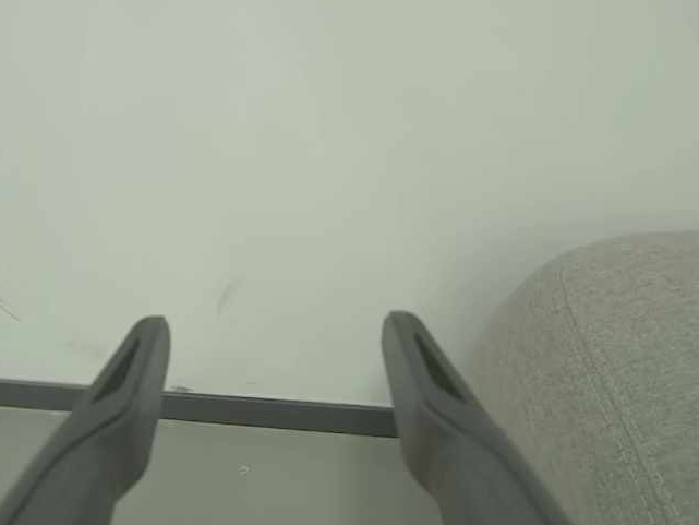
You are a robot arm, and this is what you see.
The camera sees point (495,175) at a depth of 436 millimeters.
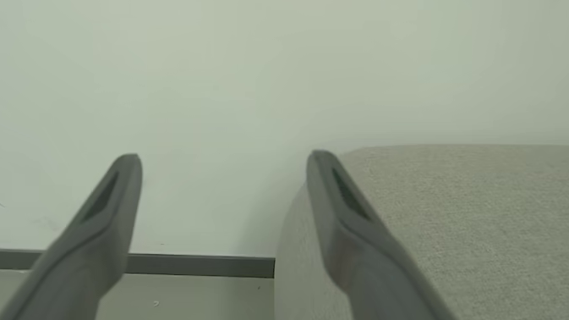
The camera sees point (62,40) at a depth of 481 millimeters.
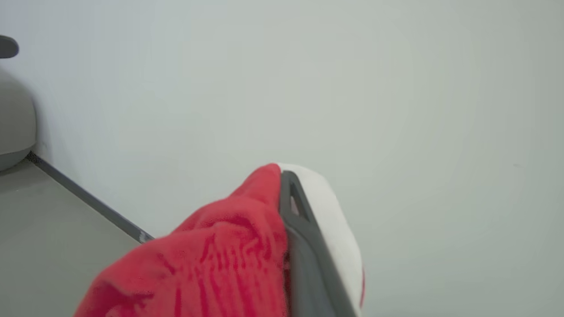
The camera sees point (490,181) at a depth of 385 millimeters.
